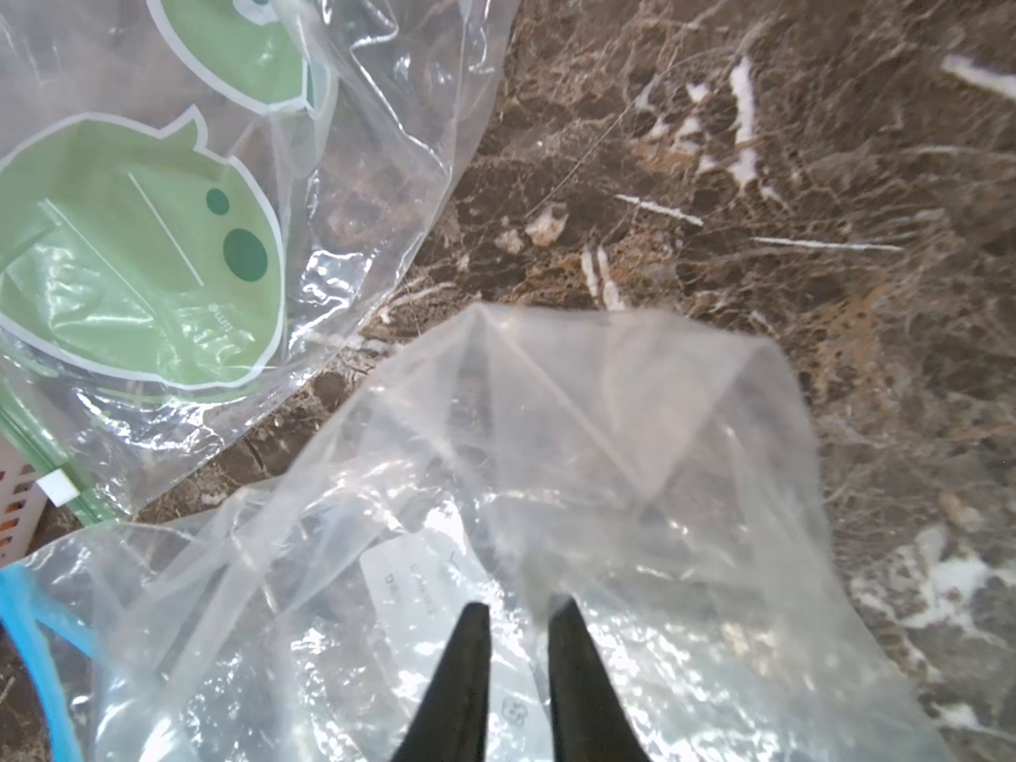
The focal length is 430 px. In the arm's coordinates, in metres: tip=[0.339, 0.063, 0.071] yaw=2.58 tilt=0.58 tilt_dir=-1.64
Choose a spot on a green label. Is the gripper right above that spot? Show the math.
Green label: pixel (121, 249)
Spot straight below the gripper: (571, 538)
Error right in the picture ≈ -0.143 m
Error up in the picture ≈ 0.092 m
Picture right, in the arm's axes = (cos(yaw), sin(yaw)) = (cos(2.58), sin(2.58)) = (-0.846, 0.533)
Picture up, in the arm's axes = (-sin(yaw), cos(yaw)) = (-0.533, -0.846)
Move = error right · picture right + error up · picture up = -0.143 · (-0.846, 0.533) + 0.092 · (-0.533, -0.846) = (0.072, -0.154) m
Target = tip + move = (0.339, 0.063) + (0.072, -0.154) = (0.411, -0.091) m
Distance to move = √(0.072² + (-0.154)²) = 0.170 m
Lined up (within 0.02 m)? 0.170 ≥ 0.02, so no
